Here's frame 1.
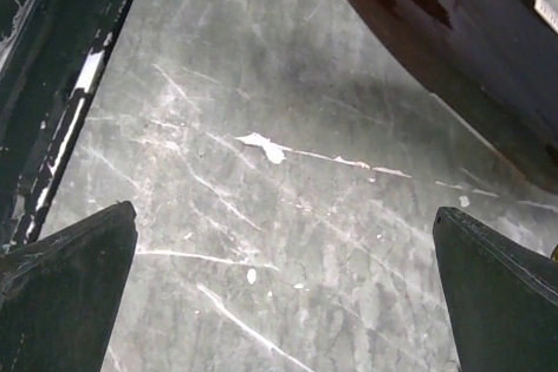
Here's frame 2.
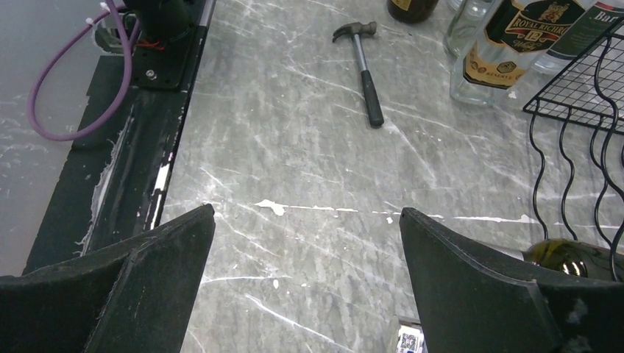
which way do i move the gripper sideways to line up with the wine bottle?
right
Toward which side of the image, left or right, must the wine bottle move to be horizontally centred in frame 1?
left
